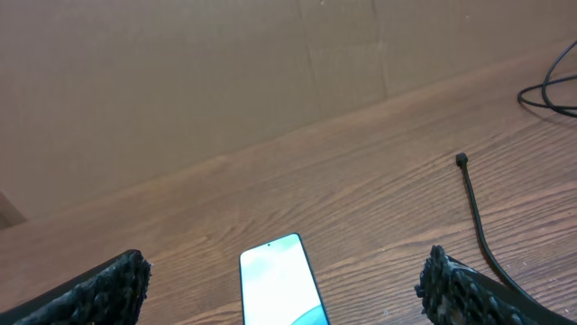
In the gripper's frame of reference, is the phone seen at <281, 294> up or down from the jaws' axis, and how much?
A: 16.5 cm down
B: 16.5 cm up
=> A: 16.5 cm down
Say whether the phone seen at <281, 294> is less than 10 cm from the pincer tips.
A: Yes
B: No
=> B: No
